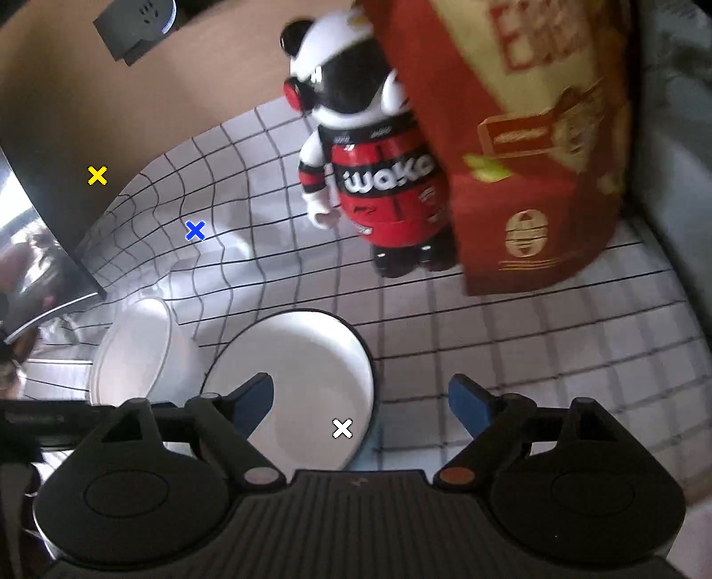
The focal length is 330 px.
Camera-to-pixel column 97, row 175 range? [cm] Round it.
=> 34
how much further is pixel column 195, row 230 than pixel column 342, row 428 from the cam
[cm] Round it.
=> 12
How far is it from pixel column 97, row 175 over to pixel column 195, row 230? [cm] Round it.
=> 20
